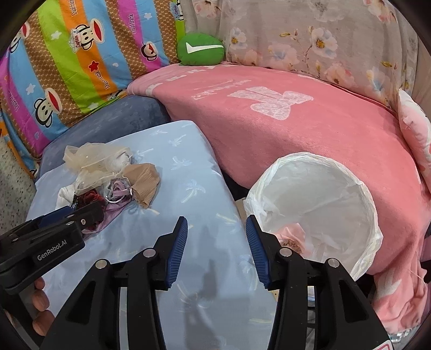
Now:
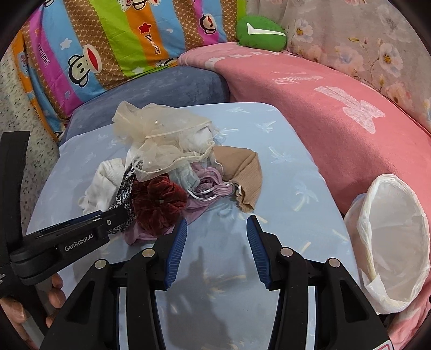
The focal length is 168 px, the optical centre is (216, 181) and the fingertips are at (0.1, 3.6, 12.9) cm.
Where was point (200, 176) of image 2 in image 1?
[113, 187]
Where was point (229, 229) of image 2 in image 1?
[134, 221]
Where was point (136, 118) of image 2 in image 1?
[75, 156]
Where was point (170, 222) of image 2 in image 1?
[97, 219]
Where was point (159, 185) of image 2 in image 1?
[88, 196]
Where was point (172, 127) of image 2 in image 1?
[98, 157]
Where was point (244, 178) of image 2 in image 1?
[140, 184]
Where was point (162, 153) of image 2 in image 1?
[91, 176]
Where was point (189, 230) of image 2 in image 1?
[111, 225]
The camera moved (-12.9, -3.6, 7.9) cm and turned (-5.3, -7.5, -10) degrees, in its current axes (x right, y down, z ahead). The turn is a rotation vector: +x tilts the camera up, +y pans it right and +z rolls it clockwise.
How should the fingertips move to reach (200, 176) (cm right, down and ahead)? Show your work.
In image 1: (113, 187)
Lens distortion: too large to triangulate
Depth by eye ~ 20.0 cm
Right of the camera = (x - centre x) * depth / focal length = (200 - 216) * 20.0 / 168 = -1.9 cm
Down from the camera = (y - centre y) * depth / focal length = (176 - 181) * 20.0 / 168 = -0.6 cm
Offset = (right, down, depth) - fingertips = (-1.9, -0.6, 20.0) - (0.1, 3.6, 12.9) = (-2.0, -4.2, 7.1) cm
Between the fingers? no
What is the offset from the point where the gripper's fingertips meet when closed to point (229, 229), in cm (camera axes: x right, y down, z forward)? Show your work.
In image 1: (134, 221)
Lens distortion: too large to triangulate
Depth by eye ~ 19.7 cm
Right of the camera ~ 1.6 cm
Down from the camera ~ 5.8 cm
Offset = (right, down, depth) - fingertips = (1.6, 5.8, 19.7) - (0.1, 3.6, 12.9) = (1.5, 2.2, 6.8) cm
Between the fingers? no
